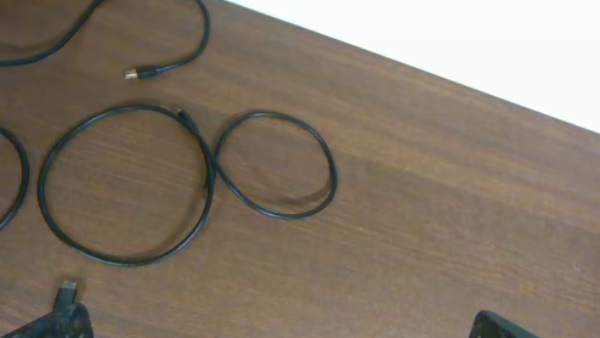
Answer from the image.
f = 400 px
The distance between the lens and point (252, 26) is 0.498 m.
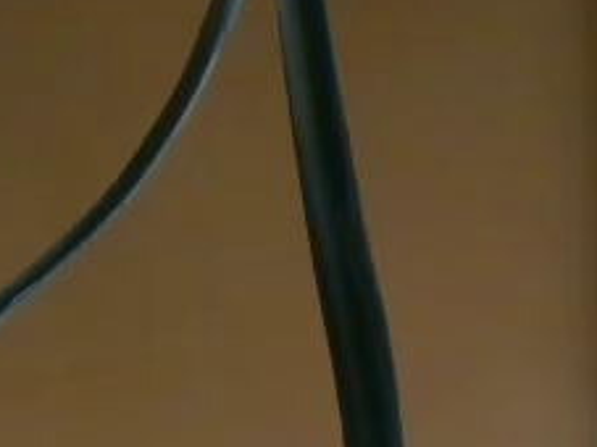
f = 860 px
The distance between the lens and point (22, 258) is 0.897 m.
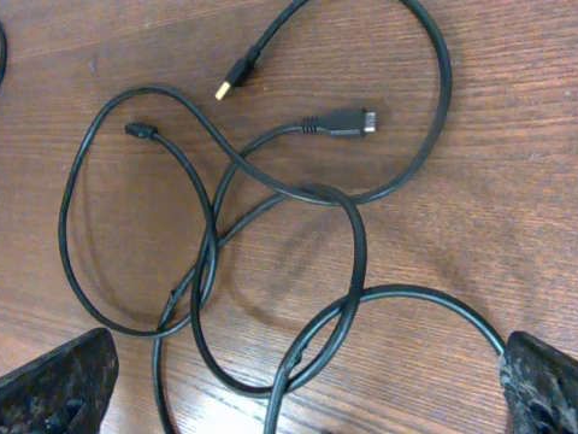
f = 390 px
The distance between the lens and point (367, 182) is 0.215 m.
